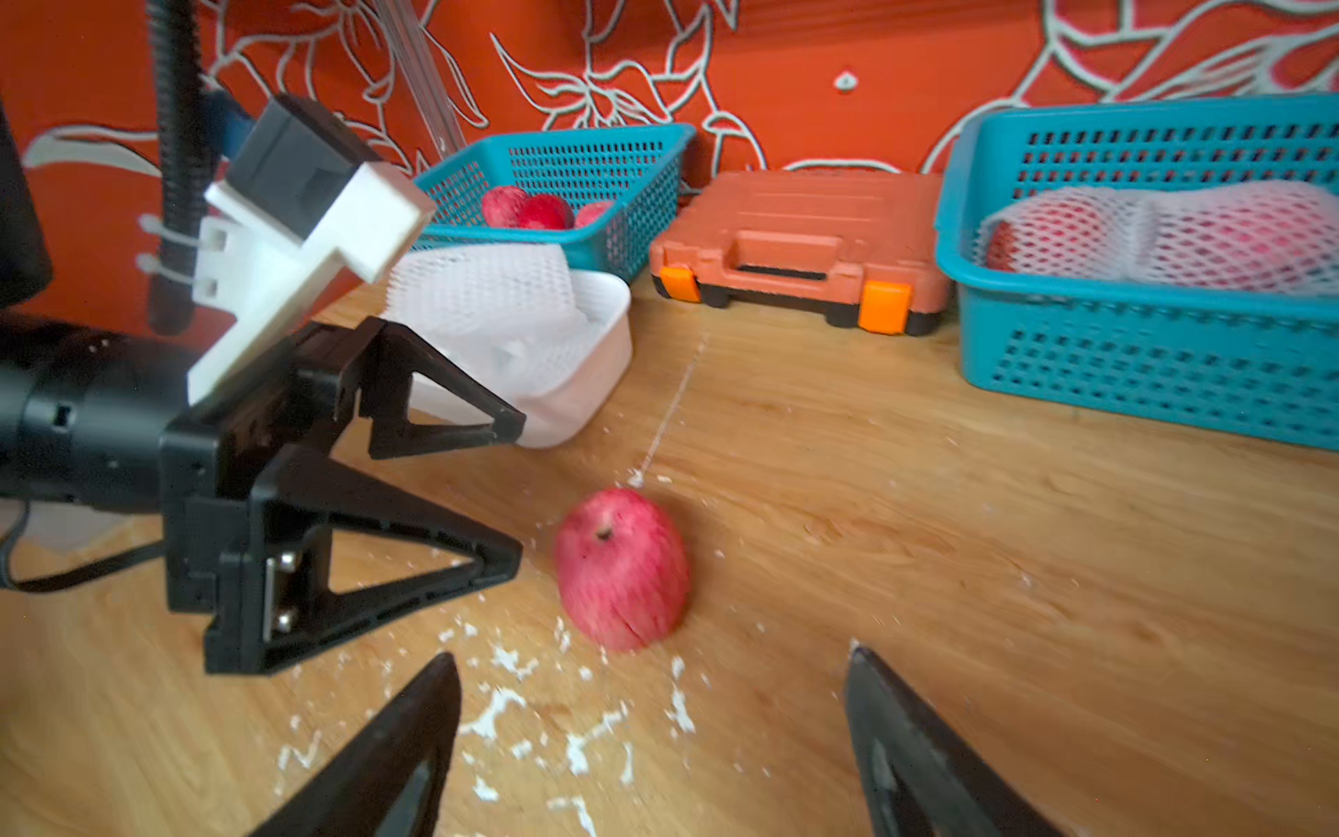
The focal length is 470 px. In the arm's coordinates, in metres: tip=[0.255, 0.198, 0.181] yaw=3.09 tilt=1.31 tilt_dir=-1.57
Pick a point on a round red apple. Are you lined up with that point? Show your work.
Round red apple: pixel (621, 556)
Spot straight below the gripper: (725, 831)
Error right in the picture ≈ -0.038 m
Error up in the picture ≈ 0.090 m
Picture right, in the arm's axes = (cos(yaw), sin(yaw)) = (cos(3.09), sin(3.09)) = (-0.999, 0.052)
Picture up, in the arm's axes = (-sin(yaw), cos(yaw)) = (-0.052, -0.999)
Move = error right × picture right + error up × picture up = -0.038 × (-0.999, 0.052) + 0.090 × (-0.052, -0.999) = (0.033, -0.092) m
Target = tip + move = (0.255, 0.198) + (0.033, -0.092) = (0.288, 0.106) m
Distance to move = √(0.033² + (-0.092)²) = 0.098 m
Lined up (within 0.02 m)? 0.098 ≥ 0.02, so no
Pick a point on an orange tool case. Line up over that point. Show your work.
Orange tool case: pixel (820, 239)
Spot straight below the gripper: (725, 831)
Error right in the picture ≈ 0.129 m
Error up in the picture ≈ 0.371 m
Picture right, in the arm's axes = (cos(yaw), sin(yaw)) = (cos(3.09), sin(3.09)) = (-0.999, 0.052)
Picture up, in the arm's axes = (-sin(yaw), cos(yaw)) = (-0.052, -0.999)
Move = error right × picture right + error up × picture up = 0.129 × (-0.999, 0.052) + 0.371 × (-0.052, -0.999) = (-0.148, -0.364) m
Target = tip + move = (0.255, 0.198) + (-0.148, -0.364) = (0.107, -0.166) m
Distance to move = √((-0.148)² + (-0.364)²) = 0.393 m
Lined up before the move (within 0.02 m)? 0.393 ≥ 0.02, so no
